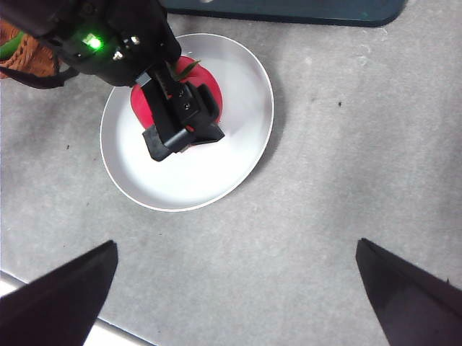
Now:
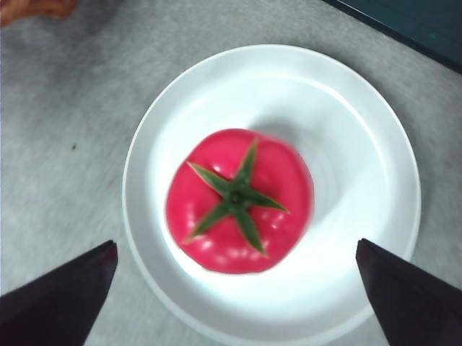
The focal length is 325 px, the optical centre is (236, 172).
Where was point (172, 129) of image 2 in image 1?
[127, 108]
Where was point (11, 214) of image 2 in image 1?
[28, 208]
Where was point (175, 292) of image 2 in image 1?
[146, 201]
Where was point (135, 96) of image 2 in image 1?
[102, 102]
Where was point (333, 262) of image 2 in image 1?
[241, 144]
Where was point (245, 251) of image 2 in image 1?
hidden
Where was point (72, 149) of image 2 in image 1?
[67, 148]
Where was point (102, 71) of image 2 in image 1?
[80, 96]
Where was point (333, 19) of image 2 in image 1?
[204, 22]
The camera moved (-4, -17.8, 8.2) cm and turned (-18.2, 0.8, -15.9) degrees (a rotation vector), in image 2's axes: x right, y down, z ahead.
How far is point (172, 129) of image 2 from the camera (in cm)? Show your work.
Match in image 1: (127, 108)
Lens distortion: small
Corrected for the turn = (127, 108) rotated by (18.2, -0.8, 15.9) degrees = (147, -44)
Parallax in y = -44 - 129 = -173 px
Pixels from centre = -44 - 172 = -216 px
Depth = (focal length · move down - pixels from centre · move ahead) / parallax = (325 · (-17.8) - (-216) · 8.2) / (-173) = (-5785 - (-1771.2)) / (-173) = -4013.8 / (-173) = 23.2 cm
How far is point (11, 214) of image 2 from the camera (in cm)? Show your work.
Match in image 1: (28, 208)
Lens distortion: small
Corrected for the turn = (28, 208) rotated by (18.2, -0.8, 15.9) degrees = (25, 42)
Parallax in y = 42 - 214 = -172 px
Pixels from centre = 42 - 172 = -130 px
Depth = (focal length · move down - pixels from centre · move ahead) / parallax = (325 · (-17.8) - (-130) · 8.2) / (-172) = (-5785 - (-1066)) / (-172) = -4719 / (-172) = 27.4 cm
